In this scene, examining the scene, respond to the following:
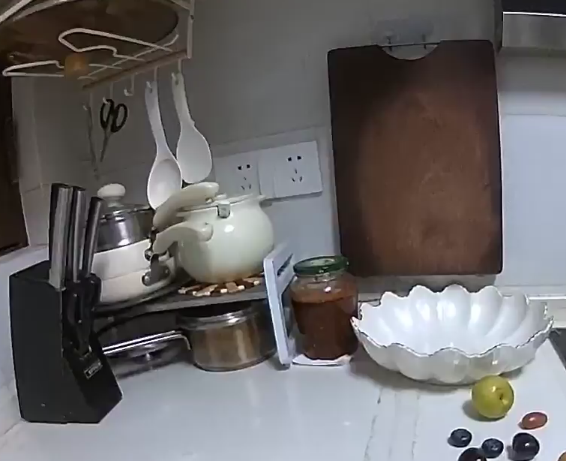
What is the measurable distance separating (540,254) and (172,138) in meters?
0.652

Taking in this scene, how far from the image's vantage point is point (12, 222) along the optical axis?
788 millimetres

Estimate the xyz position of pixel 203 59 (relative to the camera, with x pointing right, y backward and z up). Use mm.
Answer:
(-158, -824, 325)

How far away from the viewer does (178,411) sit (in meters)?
0.591

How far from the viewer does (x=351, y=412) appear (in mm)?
511

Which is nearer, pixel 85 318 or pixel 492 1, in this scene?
pixel 85 318

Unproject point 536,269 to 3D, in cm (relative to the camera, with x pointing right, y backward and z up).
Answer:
(42.6, -69.8, -5.1)

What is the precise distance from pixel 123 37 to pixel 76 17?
10.0cm

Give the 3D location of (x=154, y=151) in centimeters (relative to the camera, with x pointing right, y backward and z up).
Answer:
(-22.9, -79.7, 14.8)

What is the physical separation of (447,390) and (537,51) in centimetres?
56.5

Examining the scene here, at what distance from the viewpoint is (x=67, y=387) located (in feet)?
1.907

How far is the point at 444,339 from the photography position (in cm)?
66.4

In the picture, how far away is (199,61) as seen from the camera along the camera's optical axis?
2.713 feet

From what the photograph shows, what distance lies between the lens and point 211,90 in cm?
82.8

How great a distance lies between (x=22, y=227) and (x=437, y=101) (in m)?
0.773

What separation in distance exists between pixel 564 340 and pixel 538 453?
305mm

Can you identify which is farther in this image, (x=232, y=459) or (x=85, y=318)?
(x=85, y=318)

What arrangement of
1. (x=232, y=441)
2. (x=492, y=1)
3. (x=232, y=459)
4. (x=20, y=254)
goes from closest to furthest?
(x=232, y=459), (x=232, y=441), (x=492, y=1), (x=20, y=254)

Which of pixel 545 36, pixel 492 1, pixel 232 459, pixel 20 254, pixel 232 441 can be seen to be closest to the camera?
pixel 232 459

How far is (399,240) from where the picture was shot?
735 mm

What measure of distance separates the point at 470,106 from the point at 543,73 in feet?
0.482

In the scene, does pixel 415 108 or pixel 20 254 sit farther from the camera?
pixel 20 254

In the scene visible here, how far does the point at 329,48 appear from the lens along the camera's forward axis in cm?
75.3
